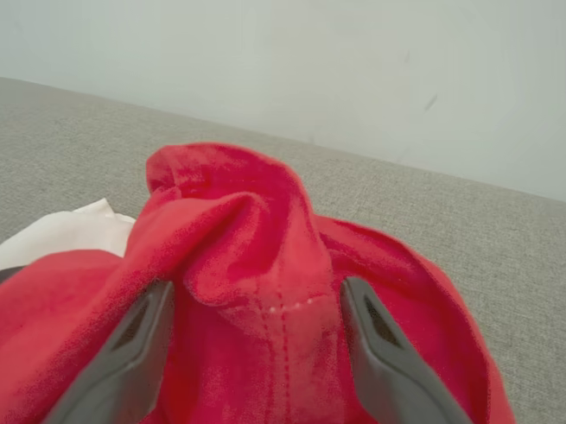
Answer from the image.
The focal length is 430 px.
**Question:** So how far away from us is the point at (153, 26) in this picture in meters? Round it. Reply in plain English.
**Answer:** In camera coordinates, the point at (153, 26) has a depth of 0.54 m.

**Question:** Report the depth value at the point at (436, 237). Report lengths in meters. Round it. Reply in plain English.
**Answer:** The depth of the point at (436, 237) is 0.23 m.

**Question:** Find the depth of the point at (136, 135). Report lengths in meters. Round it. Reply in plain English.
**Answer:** From the lens, the point at (136, 135) is about 0.35 m away.

